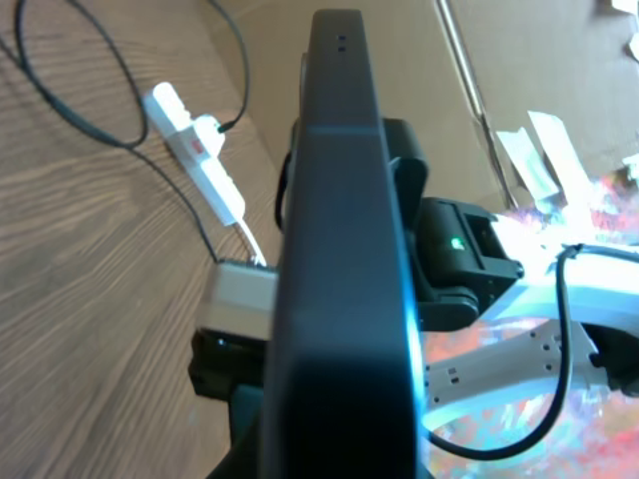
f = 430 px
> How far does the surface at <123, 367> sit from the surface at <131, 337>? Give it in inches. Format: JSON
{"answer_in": 1.1}
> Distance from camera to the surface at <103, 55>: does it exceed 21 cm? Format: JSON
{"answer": true}
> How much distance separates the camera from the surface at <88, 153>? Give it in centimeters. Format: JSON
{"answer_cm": 40.3}
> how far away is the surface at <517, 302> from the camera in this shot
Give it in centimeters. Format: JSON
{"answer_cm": 29.4}
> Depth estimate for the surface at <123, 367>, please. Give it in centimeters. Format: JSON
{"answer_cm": 35.0}
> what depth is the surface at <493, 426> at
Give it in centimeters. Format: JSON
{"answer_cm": 120.8}
